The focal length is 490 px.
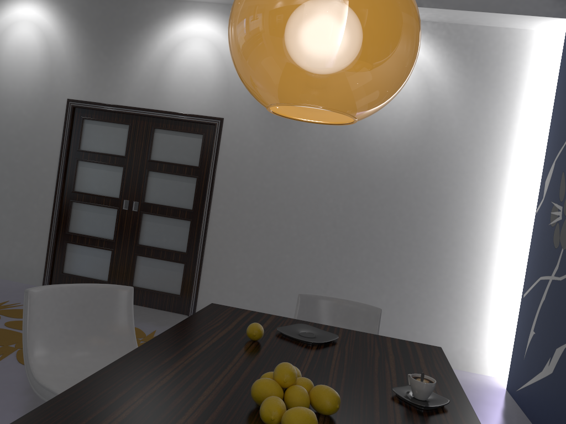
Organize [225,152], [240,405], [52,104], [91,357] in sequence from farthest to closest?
[52,104] > [225,152] > [91,357] > [240,405]

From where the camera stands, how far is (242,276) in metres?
4.94

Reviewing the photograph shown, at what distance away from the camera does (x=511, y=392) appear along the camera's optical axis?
4098 millimetres

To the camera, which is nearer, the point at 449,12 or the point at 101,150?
the point at 449,12

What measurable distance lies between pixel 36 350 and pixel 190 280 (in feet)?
9.72

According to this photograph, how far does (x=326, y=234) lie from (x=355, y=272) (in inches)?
18.3

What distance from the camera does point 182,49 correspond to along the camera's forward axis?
5036 mm

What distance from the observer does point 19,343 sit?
362cm

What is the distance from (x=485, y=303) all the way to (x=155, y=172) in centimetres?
351

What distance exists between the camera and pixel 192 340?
1829 millimetres

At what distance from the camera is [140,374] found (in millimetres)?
1450

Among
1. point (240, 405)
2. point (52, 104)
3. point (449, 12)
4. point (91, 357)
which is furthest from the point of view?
point (52, 104)

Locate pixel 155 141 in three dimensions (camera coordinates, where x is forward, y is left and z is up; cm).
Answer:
(514, 134, 74)

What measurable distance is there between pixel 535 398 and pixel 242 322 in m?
2.58

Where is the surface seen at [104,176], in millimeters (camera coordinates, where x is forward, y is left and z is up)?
(5237, 1905, 381)

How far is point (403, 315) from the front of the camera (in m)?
4.67

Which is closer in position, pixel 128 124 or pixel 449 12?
pixel 449 12

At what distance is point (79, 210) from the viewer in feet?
17.4

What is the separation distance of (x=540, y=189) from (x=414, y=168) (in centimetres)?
108

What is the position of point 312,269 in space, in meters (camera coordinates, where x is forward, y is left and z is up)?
(4.82, -0.29, -0.57)

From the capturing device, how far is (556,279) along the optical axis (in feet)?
11.5

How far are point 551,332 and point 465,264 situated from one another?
1.19m

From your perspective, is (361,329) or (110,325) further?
(361,329)
